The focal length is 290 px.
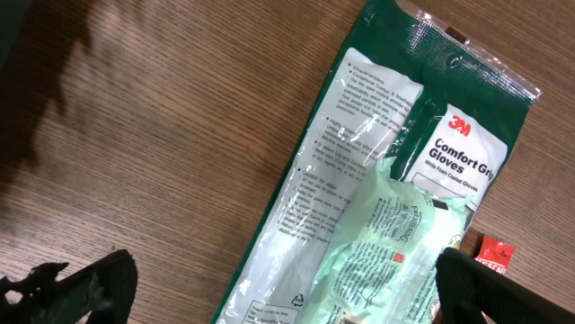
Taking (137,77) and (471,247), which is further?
(471,247)

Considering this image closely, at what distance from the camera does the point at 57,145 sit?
163 millimetres

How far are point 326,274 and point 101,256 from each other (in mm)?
133

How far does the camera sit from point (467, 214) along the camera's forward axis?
18.9cm

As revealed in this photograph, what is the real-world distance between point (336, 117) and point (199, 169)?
0.088 m

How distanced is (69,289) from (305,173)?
0.131 meters

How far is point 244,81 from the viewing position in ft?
0.569

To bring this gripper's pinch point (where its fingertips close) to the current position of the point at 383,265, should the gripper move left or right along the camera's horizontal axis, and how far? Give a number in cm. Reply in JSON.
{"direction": "right", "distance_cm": 5.1}

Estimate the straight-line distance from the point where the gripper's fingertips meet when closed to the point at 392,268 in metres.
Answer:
0.084

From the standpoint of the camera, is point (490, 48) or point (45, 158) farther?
point (490, 48)

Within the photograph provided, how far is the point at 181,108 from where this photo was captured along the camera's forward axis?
6.69 inches

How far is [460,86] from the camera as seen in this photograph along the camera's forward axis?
0.188 metres

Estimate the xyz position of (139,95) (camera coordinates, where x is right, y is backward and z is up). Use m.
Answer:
(-0.086, -0.166, 0.038)

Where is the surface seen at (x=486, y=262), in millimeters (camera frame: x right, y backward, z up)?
(135, -197, -68)

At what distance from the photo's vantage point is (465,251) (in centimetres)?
20.3

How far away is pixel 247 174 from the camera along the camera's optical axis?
0.586 ft

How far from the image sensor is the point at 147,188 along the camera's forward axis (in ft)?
0.563

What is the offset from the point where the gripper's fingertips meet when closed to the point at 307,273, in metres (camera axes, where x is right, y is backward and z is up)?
(0.013, -0.093, -0.038)

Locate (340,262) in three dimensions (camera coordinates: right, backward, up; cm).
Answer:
(2.8, -15.9, -5.4)

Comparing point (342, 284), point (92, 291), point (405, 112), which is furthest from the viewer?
point (405, 112)

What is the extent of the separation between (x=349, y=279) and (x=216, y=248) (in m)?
0.082

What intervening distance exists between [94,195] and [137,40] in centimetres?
9.2

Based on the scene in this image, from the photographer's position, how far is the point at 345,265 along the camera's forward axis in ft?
0.516

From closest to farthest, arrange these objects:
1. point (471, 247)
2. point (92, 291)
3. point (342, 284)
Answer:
point (92, 291) < point (342, 284) < point (471, 247)

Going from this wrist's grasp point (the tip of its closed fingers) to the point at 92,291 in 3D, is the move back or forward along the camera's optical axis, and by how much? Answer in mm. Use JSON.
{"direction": "back", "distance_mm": 26}

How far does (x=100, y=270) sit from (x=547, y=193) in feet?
0.894

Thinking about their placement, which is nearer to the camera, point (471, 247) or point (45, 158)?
point (45, 158)
